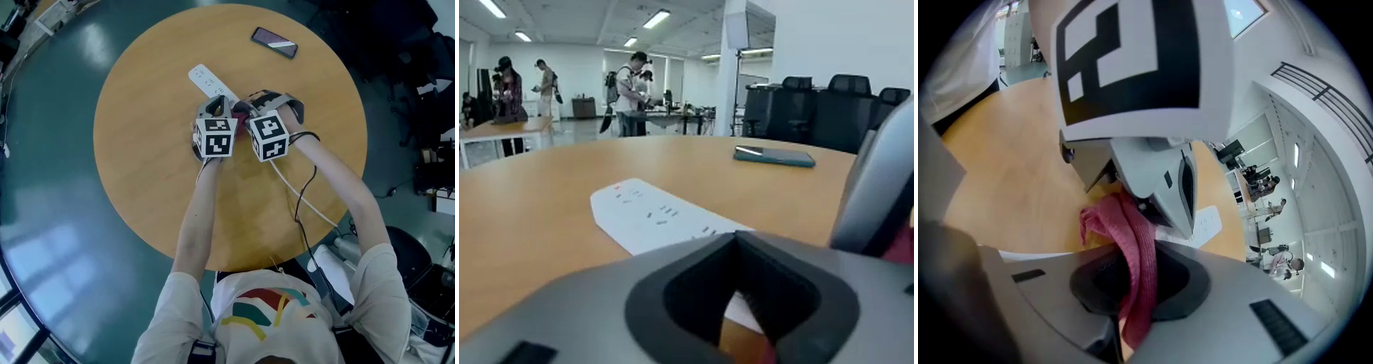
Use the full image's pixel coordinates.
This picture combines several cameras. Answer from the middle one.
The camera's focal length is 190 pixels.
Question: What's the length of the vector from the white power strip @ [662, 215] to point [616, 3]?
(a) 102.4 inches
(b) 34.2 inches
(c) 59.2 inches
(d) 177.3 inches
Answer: (d)

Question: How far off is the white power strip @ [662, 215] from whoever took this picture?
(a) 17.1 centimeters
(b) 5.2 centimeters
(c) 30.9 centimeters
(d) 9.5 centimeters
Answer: (a)

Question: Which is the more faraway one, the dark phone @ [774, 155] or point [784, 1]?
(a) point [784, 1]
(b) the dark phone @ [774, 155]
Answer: (a)

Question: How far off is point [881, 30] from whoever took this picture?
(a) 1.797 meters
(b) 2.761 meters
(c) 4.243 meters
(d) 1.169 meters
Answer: (d)

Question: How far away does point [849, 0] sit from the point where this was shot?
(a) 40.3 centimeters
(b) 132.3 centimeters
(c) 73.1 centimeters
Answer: (b)

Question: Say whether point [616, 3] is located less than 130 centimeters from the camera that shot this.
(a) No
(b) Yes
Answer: (a)

